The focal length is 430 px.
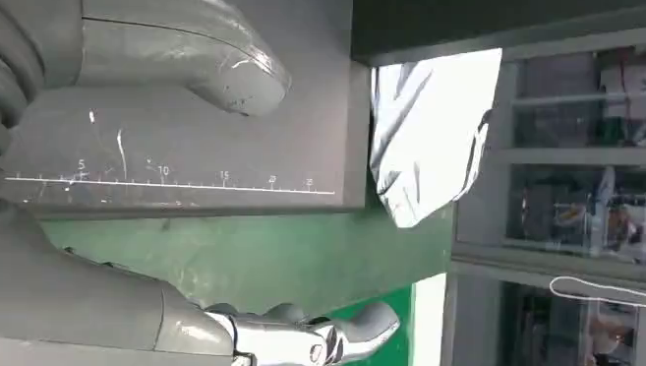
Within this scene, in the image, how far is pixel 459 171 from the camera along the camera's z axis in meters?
0.573

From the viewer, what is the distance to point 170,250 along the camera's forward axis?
300mm

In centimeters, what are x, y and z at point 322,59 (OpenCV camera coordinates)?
(-0.2, -10.8, 38.2)

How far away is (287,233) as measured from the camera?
0.407 meters

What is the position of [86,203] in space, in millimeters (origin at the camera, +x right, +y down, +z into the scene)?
(-129, 11, 220)

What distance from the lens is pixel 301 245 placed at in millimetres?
426

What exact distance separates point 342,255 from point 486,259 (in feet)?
6.674

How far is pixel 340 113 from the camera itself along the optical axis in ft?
1.342

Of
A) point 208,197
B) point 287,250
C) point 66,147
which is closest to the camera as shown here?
point 66,147

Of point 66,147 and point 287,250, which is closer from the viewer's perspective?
point 66,147

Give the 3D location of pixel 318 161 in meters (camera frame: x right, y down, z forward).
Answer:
(-0.005, -0.018, 0.383)

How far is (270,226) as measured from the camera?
1.274 feet

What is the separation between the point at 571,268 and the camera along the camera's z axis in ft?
6.910

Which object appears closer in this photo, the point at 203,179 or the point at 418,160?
the point at 203,179

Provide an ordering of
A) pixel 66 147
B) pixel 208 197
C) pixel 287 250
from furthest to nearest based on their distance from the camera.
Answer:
pixel 287 250 → pixel 208 197 → pixel 66 147

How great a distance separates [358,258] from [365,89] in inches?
7.87

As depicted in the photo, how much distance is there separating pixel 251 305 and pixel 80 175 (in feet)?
0.661

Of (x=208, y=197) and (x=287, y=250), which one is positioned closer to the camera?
(x=208, y=197)

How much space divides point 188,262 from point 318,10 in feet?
0.783

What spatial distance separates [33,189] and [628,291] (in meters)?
2.305

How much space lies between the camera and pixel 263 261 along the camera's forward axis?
38.0 cm

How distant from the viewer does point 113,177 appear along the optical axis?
0.231m

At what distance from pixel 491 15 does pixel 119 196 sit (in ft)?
0.987
